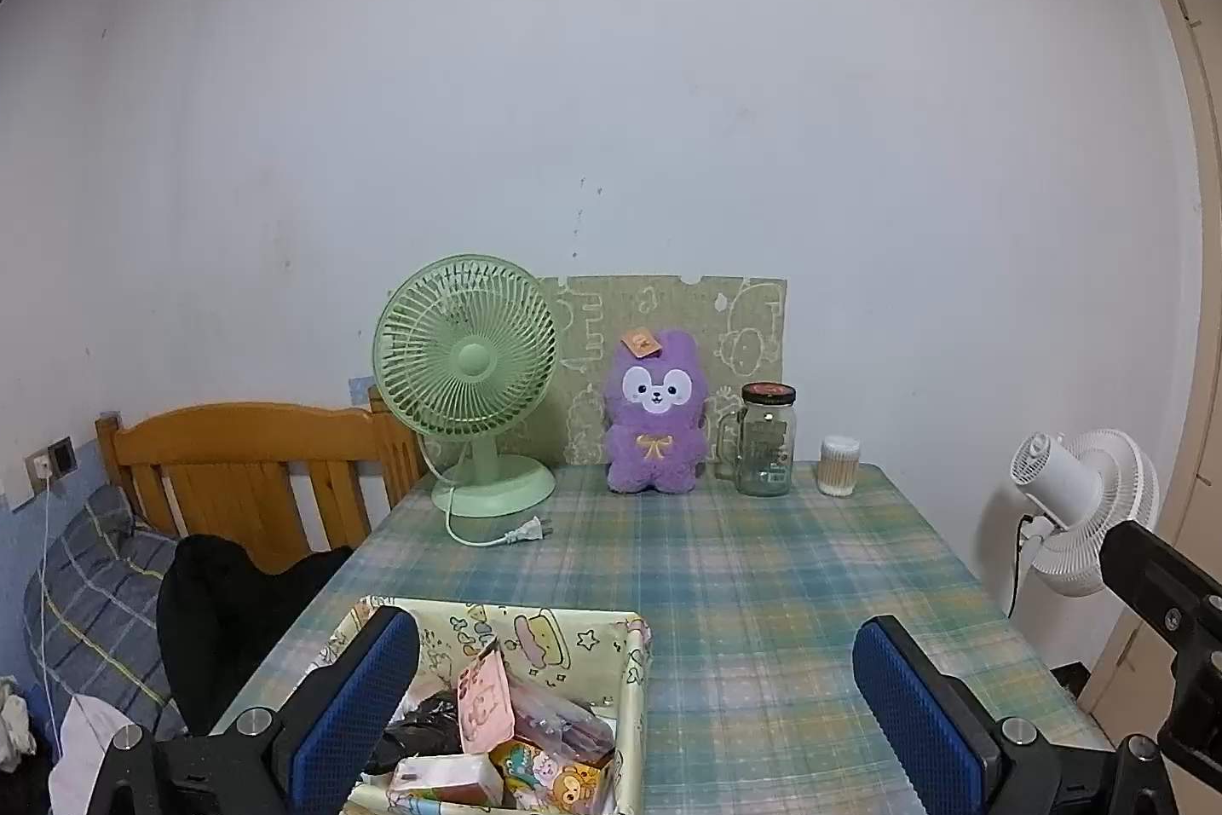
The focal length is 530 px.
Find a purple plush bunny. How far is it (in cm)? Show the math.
Pixel: (655, 416)
Opposite edges: (654, 329), (656, 491)
Size in the image = sqrt((656 - 654)**2 + (491 - 329)**2) = 162 px
True size ~ 22.3 cm
Depth = focal length * true size / size in the image = 530 * 22.3 / 162 = 73.0 cm
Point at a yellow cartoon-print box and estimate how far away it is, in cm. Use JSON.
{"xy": [565, 783], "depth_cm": 24.4}
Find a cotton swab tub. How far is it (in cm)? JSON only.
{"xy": [838, 467], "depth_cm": 67.0}
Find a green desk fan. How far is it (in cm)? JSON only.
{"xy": [470, 386], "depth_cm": 54.7}
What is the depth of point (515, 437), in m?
0.793
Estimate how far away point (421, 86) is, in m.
0.588
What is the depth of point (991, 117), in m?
0.569
